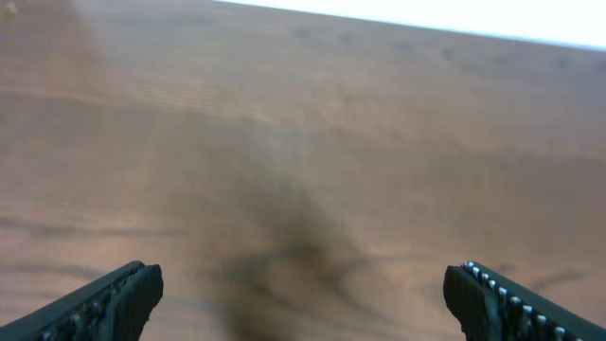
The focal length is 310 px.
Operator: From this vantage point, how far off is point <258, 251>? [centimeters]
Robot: 32.7 centimeters
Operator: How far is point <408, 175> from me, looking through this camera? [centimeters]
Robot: 40.5 centimeters
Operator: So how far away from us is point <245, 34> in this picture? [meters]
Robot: 0.572 meters
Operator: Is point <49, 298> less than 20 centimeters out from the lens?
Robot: no
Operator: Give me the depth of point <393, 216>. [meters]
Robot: 0.367 meters
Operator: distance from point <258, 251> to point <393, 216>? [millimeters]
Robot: 162 millimeters
